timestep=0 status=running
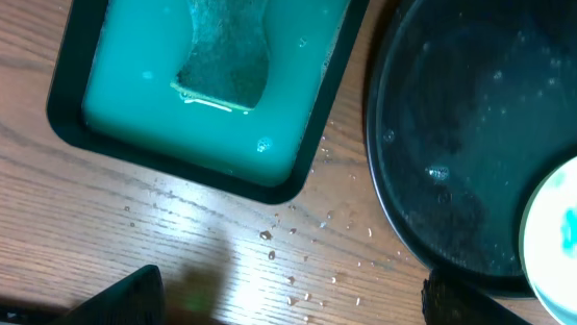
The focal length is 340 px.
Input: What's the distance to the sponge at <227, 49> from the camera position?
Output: The sponge at <227, 49> sits about 9.6 inches away.
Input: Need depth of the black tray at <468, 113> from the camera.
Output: Roughly 12.0 inches from the viewpoint.
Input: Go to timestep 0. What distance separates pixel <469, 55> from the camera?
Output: Its depth is about 11.7 inches.
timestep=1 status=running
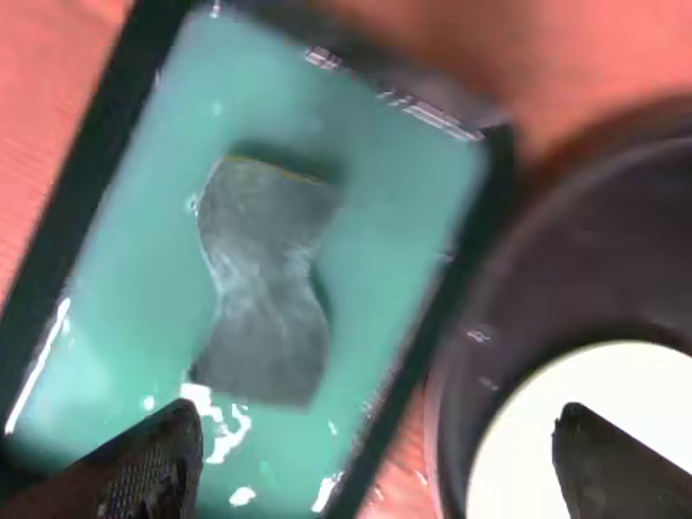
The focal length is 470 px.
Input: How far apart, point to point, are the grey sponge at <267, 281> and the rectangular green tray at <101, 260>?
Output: Roughly 3.4 inches in a straight line.
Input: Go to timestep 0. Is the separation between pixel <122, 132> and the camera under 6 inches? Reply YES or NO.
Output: NO
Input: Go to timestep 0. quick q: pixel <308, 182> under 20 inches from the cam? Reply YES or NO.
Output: YES
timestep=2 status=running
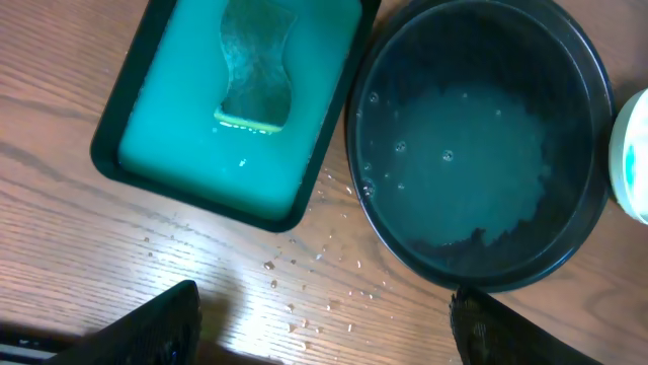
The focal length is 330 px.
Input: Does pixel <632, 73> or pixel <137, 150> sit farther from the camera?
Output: The farther one is pixel <632, 73>.
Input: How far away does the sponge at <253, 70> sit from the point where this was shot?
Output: Estimated at 12.2 inches.
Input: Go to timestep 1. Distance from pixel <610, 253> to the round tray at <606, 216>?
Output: Looks like 0.9 inches.
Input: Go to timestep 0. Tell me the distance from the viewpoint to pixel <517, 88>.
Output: Pixel <517, 88> sits about 12.1 inches away.
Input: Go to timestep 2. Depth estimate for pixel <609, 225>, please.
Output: Pixel <609, 225> sits about 17.6 inches away.
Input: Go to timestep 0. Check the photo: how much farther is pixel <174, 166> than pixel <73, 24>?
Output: Approximately 1.7 inches.
